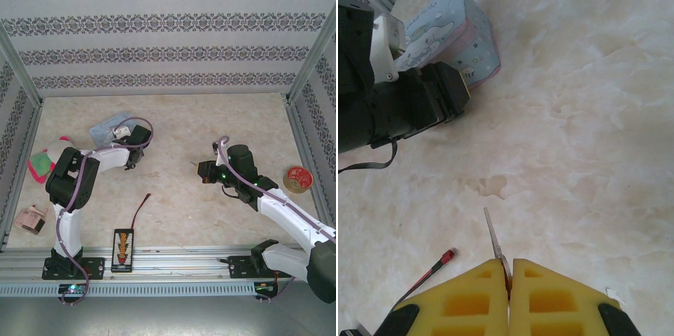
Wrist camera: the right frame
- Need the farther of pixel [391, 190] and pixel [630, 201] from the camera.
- Pixel [391, 190]
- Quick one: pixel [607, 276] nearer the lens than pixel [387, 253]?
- Yep
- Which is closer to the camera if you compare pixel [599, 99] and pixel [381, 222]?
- Pixel [599, 99]
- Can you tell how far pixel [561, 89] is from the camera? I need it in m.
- 0.307 meters
